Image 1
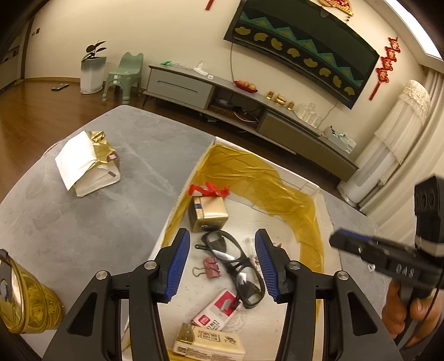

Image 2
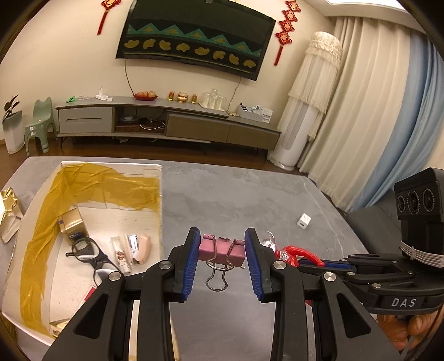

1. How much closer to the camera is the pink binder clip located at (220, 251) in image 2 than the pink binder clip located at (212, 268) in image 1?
5.1 inches
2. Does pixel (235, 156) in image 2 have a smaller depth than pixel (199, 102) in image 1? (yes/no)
No
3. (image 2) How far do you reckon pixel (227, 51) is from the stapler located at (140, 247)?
67.5 inches
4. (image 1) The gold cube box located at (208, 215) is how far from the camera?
10.1 inches
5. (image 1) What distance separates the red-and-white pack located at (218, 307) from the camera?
7.5 inches
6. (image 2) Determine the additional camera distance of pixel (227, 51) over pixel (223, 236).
34.5 inches
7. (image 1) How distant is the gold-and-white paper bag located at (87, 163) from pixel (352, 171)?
79.7 inches
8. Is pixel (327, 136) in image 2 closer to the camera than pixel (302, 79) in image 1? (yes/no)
No
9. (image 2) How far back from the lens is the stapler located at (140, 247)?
10.2 inches
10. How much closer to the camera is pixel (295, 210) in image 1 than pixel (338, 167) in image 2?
47.4 inches
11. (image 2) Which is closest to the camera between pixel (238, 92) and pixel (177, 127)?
Pixel (177, 127)
